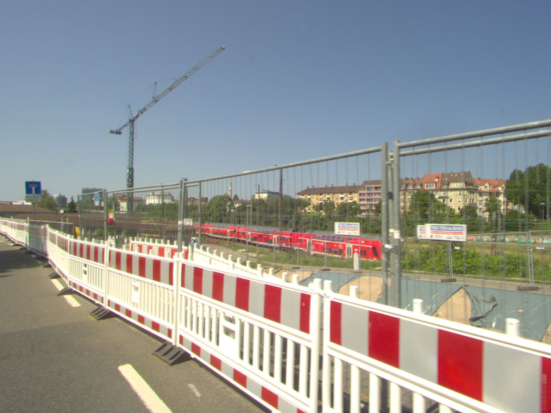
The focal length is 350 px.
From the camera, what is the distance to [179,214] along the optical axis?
16.3ft

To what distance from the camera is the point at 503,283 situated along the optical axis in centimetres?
1277

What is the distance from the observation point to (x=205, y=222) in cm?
450

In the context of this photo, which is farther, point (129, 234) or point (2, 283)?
point (2, 283)

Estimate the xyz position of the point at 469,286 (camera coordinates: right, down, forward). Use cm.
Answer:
(741, 293, 1302)

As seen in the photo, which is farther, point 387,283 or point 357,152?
point 387,283

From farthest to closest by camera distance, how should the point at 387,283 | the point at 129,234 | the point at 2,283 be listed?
1. the point at 387,283
2. the point at 2,283
3. the point at 129,234

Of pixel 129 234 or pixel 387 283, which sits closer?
pixel 129 234

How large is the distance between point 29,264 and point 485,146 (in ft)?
40.8

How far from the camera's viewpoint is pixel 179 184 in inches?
200

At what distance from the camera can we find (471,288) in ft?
41.6

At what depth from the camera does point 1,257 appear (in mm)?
12062

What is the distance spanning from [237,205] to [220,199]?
411mm

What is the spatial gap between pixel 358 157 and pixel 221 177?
199cm

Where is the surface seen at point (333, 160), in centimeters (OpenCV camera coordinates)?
(46, -35, 273)

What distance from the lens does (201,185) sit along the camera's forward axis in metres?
5.15

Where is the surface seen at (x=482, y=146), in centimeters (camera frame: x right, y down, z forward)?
(127, -35, 209)

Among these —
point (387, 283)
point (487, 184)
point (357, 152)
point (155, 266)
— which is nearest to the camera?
point (487, 184)

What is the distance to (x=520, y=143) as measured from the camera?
1.94 metres

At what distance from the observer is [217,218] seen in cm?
431

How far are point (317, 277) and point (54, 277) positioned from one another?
16.0 metres

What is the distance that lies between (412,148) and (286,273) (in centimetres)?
2280

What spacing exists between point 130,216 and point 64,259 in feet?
7.60
